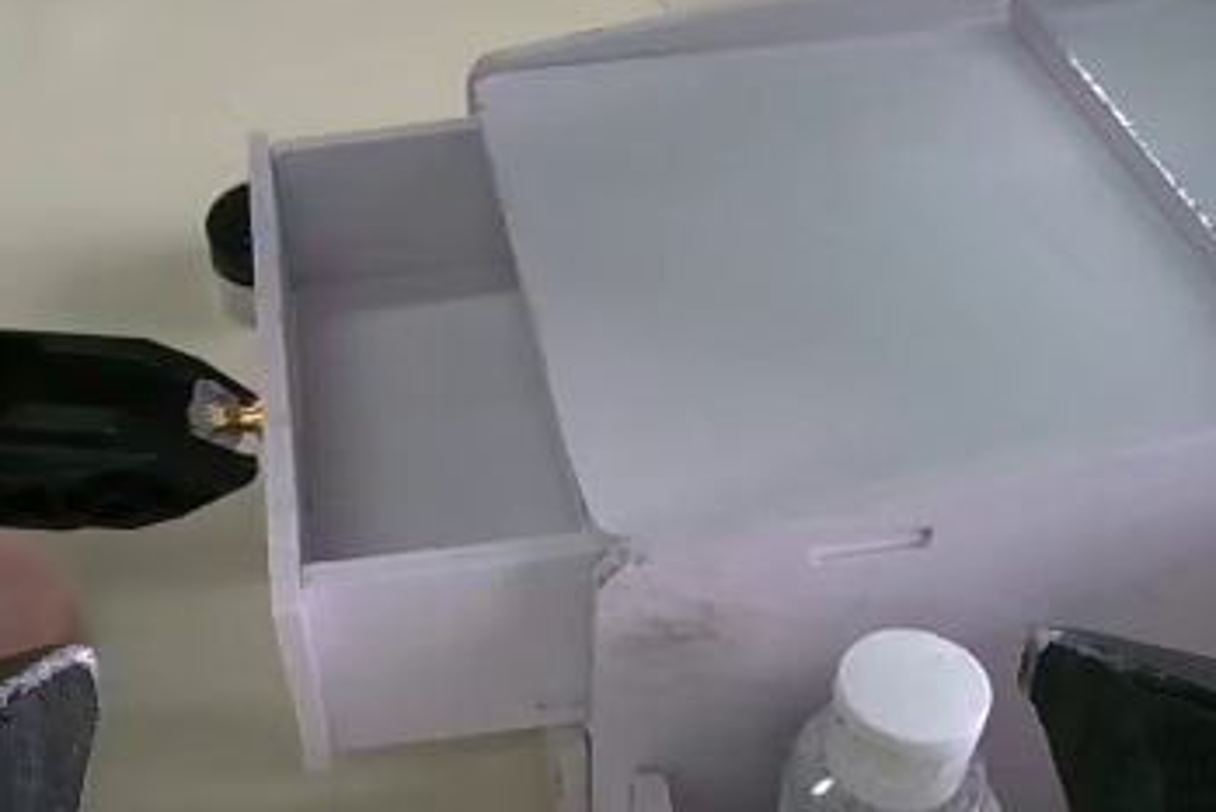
Q: From this view, does the white cap at pixel (911, 695) appear wider than 0.98 centimetres?
A: Yep
Q: Left or right: in which direction does the white cap at pixel (911, 695) need to move to be horizontally centred, with the camera kept still?
A: Left
